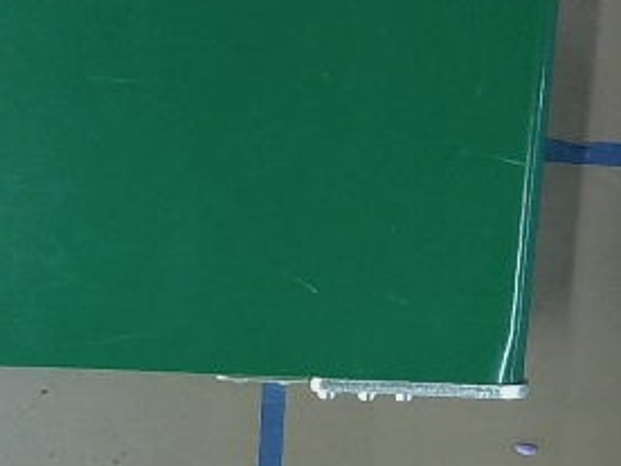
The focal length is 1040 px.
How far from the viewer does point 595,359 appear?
1.462 ft

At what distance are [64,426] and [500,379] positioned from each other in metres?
0.183

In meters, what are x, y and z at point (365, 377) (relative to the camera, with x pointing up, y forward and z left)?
(-0.051, 0.364, -0.019)

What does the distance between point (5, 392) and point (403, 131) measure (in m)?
0.196

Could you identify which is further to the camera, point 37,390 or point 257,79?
point 37,390

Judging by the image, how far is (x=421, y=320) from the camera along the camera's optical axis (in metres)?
0.365

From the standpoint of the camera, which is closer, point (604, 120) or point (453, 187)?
point (453, 187)

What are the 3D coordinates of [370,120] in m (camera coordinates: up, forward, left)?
(0.038, 0.359, -0.020)

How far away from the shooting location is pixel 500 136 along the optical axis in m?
0.363

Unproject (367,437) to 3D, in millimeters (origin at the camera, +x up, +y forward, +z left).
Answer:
(-88, 442, -24)

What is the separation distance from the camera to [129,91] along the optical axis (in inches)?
13.91

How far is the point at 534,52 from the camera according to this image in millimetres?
361

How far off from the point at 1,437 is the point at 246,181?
16.2 centimetres

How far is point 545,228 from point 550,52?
3.87 inches

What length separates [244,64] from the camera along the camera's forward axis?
1.164 feet

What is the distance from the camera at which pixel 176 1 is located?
35.2cm

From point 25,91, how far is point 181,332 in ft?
0.300

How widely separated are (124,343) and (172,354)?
16 millimetres

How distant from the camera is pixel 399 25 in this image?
1.170 ft

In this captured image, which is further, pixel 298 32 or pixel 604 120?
pixel 604 120

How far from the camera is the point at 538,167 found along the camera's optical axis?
0.366 m
